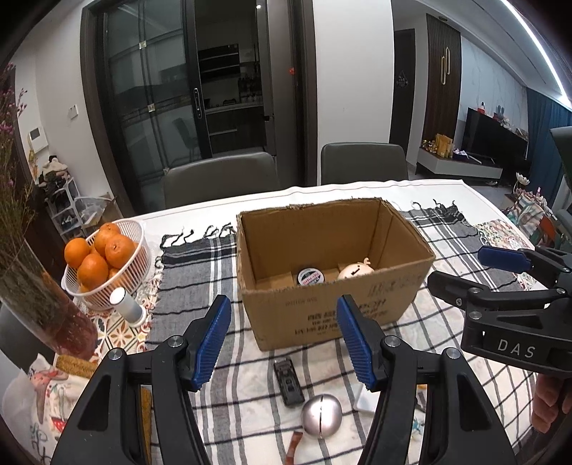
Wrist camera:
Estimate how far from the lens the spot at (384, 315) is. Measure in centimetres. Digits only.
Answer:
27.9
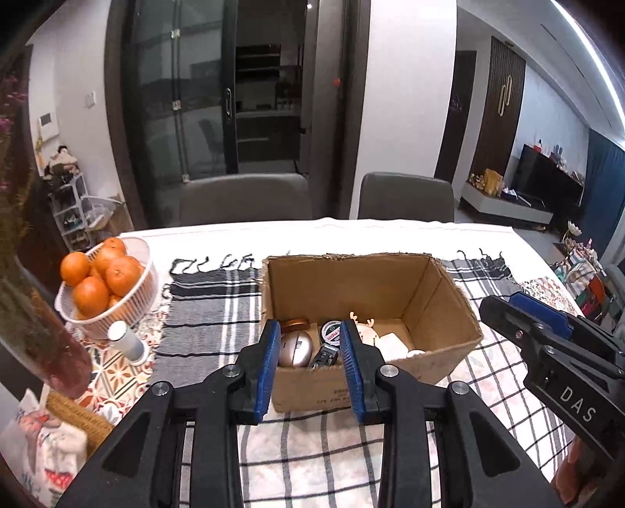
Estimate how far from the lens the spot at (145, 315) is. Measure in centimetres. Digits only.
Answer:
37.5
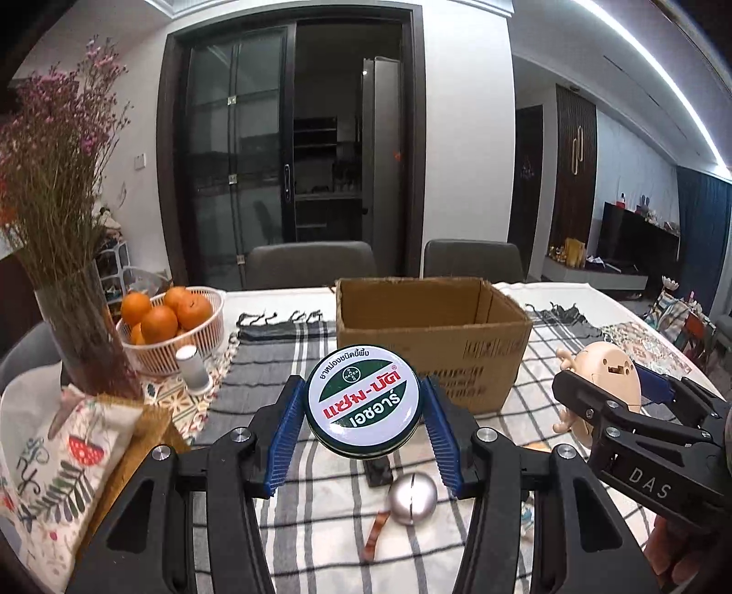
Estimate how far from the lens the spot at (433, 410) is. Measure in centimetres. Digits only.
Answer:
9.6
